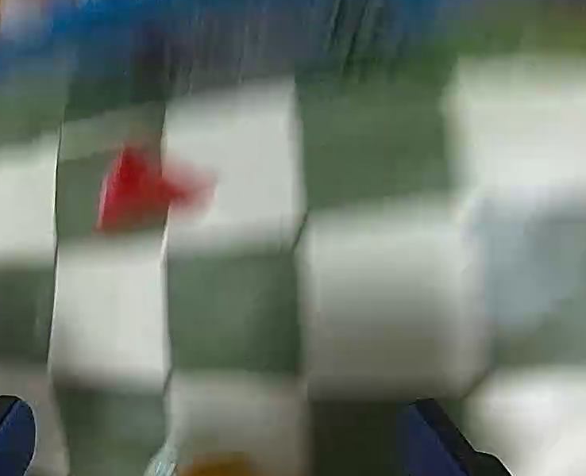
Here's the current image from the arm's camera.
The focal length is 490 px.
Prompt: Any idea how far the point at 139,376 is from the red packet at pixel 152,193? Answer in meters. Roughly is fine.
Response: 0.10 m

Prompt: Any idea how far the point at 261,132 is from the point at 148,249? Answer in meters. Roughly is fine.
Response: 0.09 m

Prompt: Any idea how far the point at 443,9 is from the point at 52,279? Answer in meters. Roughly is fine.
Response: 0.26 m

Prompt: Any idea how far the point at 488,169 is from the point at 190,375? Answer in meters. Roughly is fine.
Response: 0.18 m

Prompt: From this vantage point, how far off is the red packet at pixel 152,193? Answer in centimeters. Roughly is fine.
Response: 25 cm

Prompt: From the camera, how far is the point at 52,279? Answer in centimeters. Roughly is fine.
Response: 27 cm

